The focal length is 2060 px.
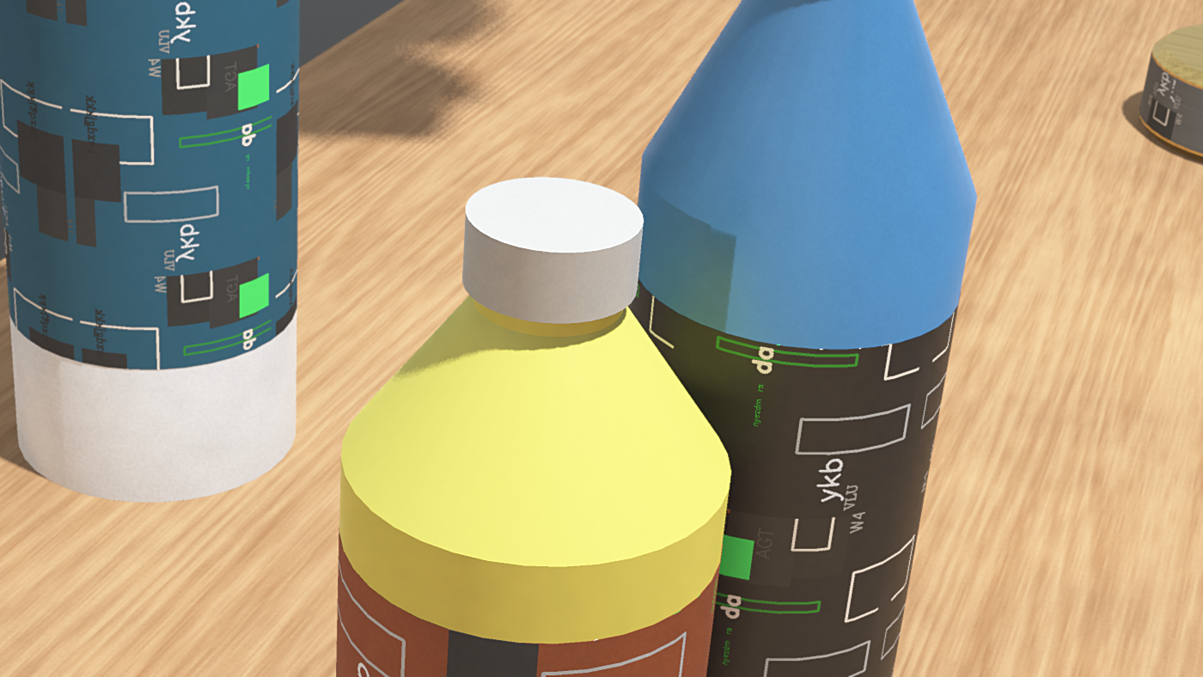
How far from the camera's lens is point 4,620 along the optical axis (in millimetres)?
493

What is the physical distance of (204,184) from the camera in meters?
0.505

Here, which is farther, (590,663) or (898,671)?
(898,671)

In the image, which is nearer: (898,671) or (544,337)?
(544,337)

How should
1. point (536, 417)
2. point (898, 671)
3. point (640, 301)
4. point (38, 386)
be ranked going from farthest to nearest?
point (38, 386)
point (898, 671)
point (640, 301)
point (536, 417)

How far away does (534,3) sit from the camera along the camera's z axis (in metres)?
0.919

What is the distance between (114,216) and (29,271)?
3.4 cm

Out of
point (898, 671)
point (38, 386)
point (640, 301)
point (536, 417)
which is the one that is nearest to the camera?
point (536, 417)

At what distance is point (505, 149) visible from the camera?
0.770 meters

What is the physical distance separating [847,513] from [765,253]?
0.194 ft

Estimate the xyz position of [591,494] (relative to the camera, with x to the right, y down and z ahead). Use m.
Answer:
(-0.002, 0.026, 0.341)

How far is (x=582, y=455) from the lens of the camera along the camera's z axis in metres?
0.341

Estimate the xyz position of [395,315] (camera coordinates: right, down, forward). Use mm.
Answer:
(-65, -7, 646)

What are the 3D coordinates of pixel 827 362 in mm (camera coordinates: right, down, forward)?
(42, 5, 383)

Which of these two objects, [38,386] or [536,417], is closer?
[536,417]

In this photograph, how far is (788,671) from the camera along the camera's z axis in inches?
16.40

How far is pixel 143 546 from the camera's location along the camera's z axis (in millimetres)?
524

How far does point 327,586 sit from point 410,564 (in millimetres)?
175

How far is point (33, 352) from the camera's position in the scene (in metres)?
0.533

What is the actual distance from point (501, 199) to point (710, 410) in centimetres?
6.8

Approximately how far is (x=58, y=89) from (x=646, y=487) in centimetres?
21.6

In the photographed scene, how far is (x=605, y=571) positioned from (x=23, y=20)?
0.231 metres

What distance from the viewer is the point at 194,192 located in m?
0.505
